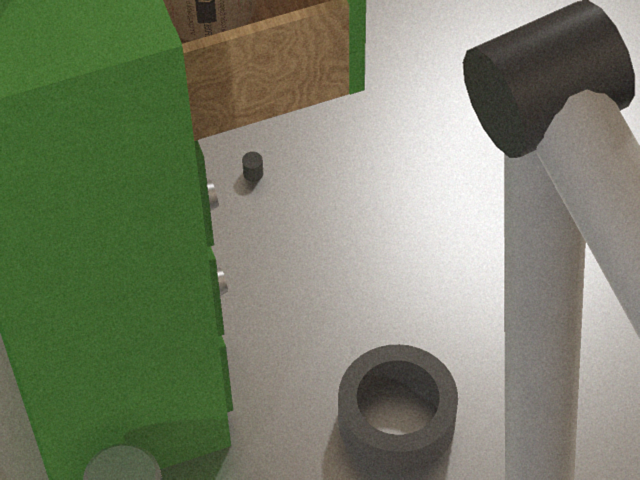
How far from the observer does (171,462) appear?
165.9 centimetres

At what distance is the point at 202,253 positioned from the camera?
138.4cm

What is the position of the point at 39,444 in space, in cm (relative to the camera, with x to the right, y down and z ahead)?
(-24.3, 17.7, 156.0)

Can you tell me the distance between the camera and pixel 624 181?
3.471 feet

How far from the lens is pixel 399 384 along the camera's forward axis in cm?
170.7

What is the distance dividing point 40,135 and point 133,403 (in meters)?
0.407

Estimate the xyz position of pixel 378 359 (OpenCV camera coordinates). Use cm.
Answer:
(5.4, 11.1, 166.7)

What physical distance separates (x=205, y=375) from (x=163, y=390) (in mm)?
38

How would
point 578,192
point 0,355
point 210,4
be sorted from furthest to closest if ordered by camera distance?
point 0,355 > point 210,4 > point 578,192

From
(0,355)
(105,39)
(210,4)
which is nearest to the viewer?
(105,39)

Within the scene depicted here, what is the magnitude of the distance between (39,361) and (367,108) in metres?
0.576

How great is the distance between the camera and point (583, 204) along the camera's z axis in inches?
41.99

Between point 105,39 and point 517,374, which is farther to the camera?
point 517,374

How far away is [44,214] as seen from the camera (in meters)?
1.268

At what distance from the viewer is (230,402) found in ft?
5.441

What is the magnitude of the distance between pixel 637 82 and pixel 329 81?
0.675 meters

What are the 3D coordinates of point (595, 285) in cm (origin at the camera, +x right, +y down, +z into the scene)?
(27.0, 4.5, 176.3)

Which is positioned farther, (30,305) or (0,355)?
(0,355)

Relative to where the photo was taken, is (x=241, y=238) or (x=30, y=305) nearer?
(x=30, y=305)

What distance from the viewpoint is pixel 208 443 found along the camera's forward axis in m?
1.654

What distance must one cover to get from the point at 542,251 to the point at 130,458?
0.497 m

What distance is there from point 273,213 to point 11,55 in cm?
67.0

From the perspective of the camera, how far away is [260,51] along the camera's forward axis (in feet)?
4.093
